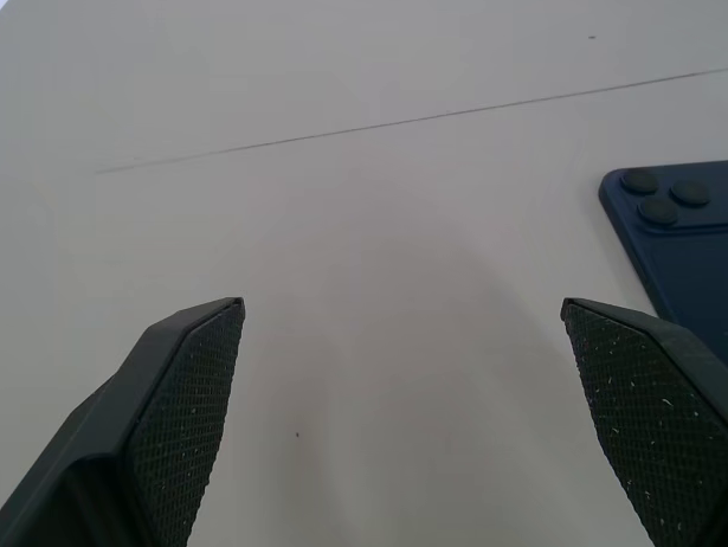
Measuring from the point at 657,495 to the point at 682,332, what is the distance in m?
0.025

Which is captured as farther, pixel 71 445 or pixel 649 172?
pixel 649 172

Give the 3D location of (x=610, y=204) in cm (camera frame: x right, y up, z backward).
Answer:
(10.9, 3.1, -20.6)

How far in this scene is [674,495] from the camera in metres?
0.065

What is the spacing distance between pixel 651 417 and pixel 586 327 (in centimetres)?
2.2

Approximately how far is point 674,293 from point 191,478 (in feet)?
0.583

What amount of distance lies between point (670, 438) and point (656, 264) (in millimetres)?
140

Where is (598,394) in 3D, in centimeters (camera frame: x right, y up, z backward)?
(4.4, -2.3, -8.6)

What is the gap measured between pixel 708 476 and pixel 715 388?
0.037 ft

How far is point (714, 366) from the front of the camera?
0.065 metres

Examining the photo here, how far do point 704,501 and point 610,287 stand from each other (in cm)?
13.8

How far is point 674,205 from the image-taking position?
198 millimetres

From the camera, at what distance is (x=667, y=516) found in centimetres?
6.6

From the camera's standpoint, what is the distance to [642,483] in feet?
0.237

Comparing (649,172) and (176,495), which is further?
(649,172)

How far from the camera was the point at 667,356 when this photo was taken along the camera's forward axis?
0.068 m

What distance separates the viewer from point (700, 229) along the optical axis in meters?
0.192

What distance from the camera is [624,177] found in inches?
8.12

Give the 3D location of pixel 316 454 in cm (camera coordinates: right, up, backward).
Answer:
(-1.2, -4.7, -12.2)

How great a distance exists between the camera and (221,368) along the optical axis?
8.5 cm
